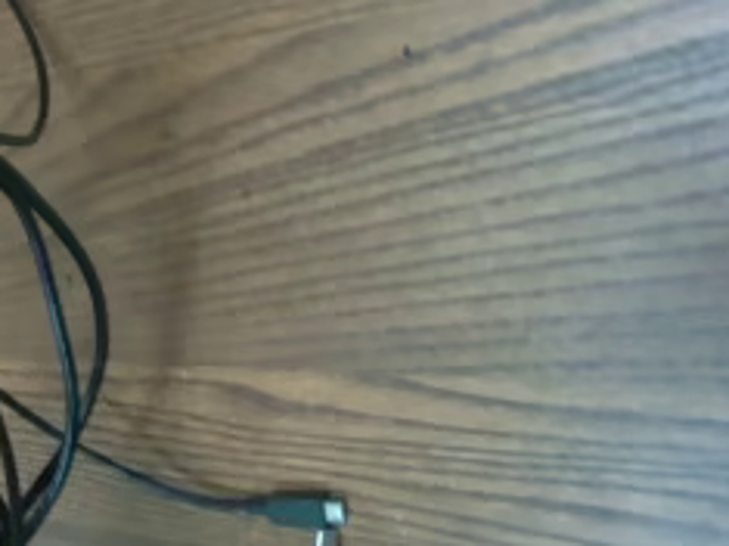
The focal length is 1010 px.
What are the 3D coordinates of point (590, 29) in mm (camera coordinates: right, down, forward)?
(63, -71, 315)

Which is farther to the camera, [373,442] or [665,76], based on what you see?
[373,442]

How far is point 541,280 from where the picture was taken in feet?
1.079

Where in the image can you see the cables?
(48, 280)

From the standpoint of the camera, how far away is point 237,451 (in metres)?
0.385

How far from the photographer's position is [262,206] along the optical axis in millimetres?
369

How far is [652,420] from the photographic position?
0.320 metres

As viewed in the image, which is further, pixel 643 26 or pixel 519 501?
pixel 519 501

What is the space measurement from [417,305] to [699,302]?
0.274 ft

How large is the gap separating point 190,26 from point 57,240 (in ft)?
0.361

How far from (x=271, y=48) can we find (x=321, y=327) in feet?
0.331

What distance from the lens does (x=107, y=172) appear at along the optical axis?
398 mm

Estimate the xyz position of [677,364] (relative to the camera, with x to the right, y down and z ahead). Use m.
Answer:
(0.086, 0.026, 0.315)

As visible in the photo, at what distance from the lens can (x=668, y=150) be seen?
0.310 metres

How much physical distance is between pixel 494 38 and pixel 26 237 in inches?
8.50

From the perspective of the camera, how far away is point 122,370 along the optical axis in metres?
0.406

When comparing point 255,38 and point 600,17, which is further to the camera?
point 255,38

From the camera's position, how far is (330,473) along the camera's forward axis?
0.368m
